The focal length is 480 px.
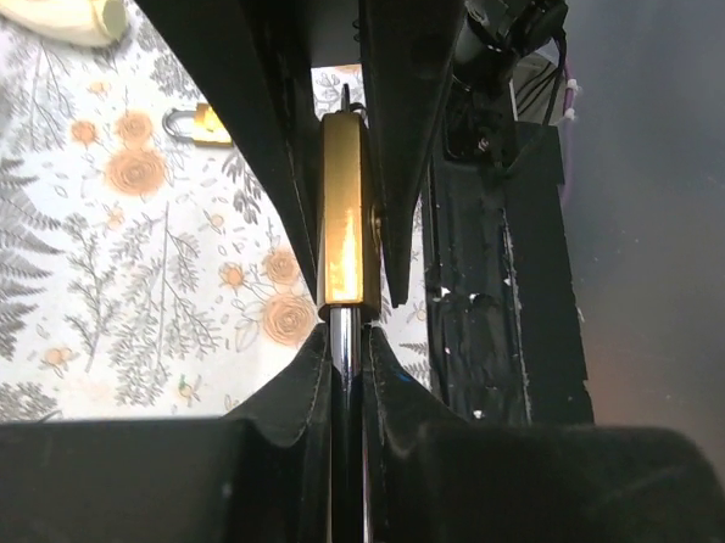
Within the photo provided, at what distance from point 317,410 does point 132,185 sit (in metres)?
0.350

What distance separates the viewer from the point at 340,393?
0.345 ft

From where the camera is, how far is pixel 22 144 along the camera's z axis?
37.0cm

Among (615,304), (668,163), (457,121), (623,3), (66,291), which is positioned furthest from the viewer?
(623,3)

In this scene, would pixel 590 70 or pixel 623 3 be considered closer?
pixel 590 70

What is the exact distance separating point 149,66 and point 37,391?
27.9 centimetres

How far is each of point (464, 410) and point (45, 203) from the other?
356 mm

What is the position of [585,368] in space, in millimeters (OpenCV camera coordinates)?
(181, 79, 387)

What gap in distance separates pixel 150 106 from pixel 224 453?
429 millimetres

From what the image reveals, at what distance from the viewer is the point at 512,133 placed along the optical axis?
1.464 ft

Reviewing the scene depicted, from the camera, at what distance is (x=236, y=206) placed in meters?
0.383

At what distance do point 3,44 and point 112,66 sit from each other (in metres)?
0.089

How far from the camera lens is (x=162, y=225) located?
0.367m

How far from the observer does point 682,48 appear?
535 mm

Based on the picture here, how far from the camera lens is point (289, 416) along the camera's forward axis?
7.7 cm

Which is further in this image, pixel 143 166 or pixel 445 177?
pixel 445 177

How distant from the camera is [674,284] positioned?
430 mm

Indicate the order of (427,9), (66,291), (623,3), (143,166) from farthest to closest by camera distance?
(623,3)
(143,166)
(66,291)
(427,9)

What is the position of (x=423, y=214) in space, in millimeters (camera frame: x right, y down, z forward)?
(52, -48, 411)

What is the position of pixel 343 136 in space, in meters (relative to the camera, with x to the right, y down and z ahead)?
(-0.004, -0.031, 0.109)

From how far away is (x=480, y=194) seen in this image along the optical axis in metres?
0.427

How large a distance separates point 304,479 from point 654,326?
437mm

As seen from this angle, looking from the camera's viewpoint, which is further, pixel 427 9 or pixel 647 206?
pixel 647 206
